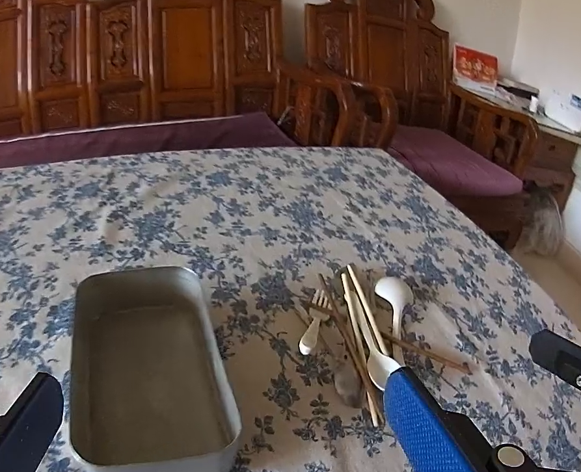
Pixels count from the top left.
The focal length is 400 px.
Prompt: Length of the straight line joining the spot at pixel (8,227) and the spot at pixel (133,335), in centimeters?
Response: 31.5 centimetres

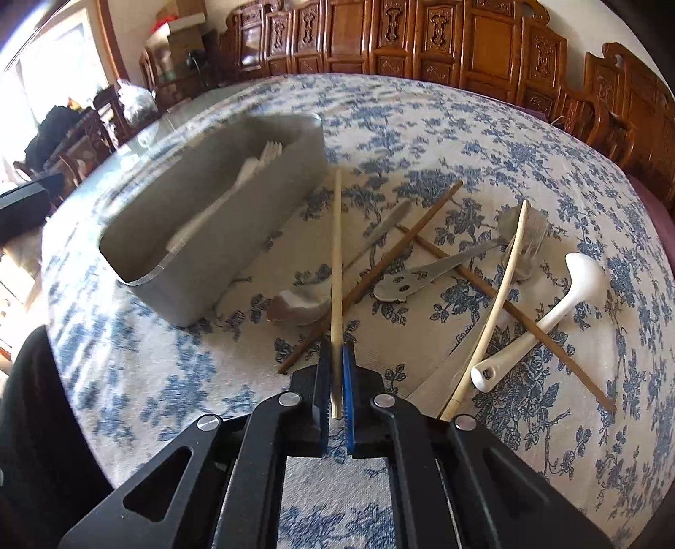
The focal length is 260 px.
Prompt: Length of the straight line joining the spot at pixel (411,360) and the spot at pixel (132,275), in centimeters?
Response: 24.1 centimetres

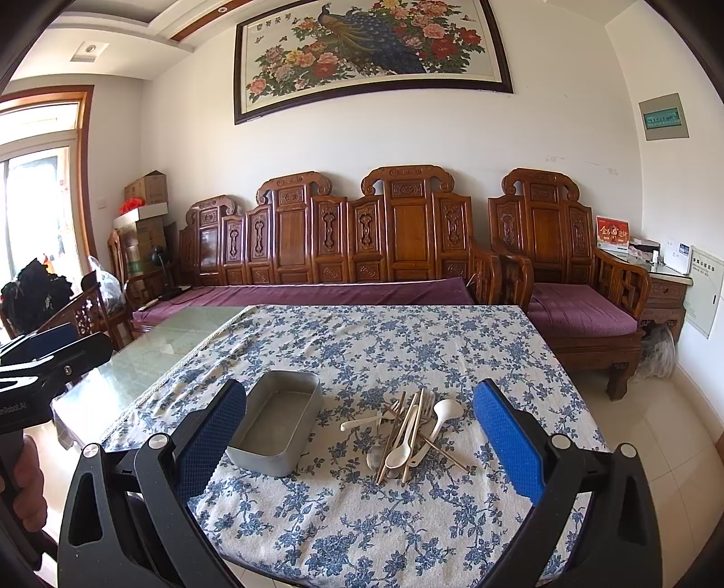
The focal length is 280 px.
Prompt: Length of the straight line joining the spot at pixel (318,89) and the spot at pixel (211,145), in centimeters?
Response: 89.8 centimetres

